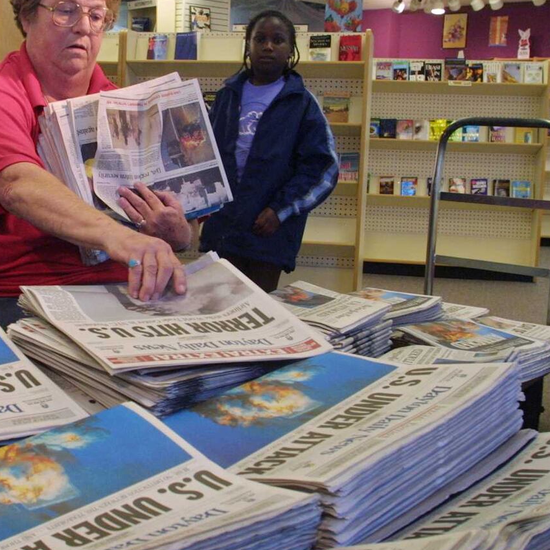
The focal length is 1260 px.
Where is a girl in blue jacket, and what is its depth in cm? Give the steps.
Location: (268, 155)
Opposite edges: (262, 288), (276, 12)
Apparent span = sqrt((276 - 262)^2 + (288 - 12)^2) = 276 px
Actual span: about 78.6 cm
Distance from the camera = focal length * actual span / apparent span = 1260 * 78.6 / 276 = 358.8 cm
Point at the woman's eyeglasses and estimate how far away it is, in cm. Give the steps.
Location: (76, 11)
Opposite edges: (38, 6), (114, 21)
Apparent span = sqrt((114 - 38)^2 + (21 - 6)^2) = 77 px
Actual span: about 12.2 cm
Distance from the camera = focal length * actual span / apparent span = 1260 * 12.2 / 77 = 199.6 cm
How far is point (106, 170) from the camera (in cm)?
181.5
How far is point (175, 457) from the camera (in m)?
1.287
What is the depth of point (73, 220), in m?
1.727
